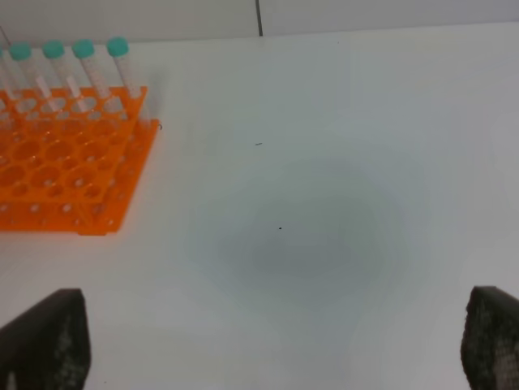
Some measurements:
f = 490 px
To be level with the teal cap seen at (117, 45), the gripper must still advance 42.0 centimeters.
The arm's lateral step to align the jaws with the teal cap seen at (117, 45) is 14.4 centimeters left.
